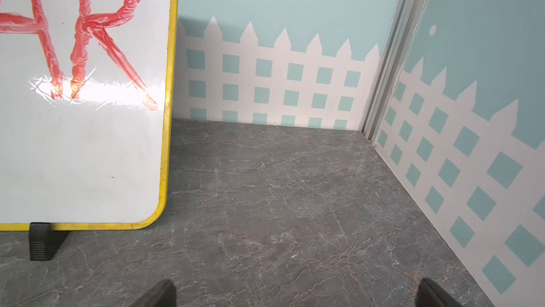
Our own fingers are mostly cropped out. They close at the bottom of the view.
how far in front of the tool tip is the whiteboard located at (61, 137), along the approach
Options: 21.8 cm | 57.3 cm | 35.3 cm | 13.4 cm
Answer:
13.4 cm
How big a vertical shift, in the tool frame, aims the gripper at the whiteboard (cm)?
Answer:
0.8 cm up
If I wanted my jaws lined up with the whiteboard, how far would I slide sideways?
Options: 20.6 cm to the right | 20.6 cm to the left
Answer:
20.6 cm to the left
